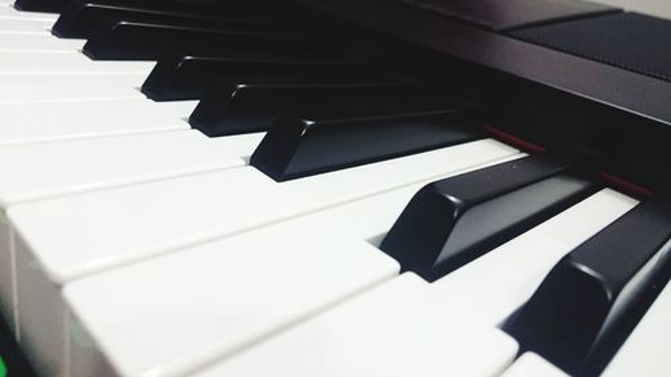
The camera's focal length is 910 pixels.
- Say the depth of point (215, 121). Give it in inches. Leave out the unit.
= 8.1
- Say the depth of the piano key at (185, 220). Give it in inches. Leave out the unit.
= 6.6
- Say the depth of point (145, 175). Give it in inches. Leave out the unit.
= 7.1
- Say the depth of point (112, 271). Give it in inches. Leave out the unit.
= 6.1
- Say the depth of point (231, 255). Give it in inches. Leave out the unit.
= 6.4
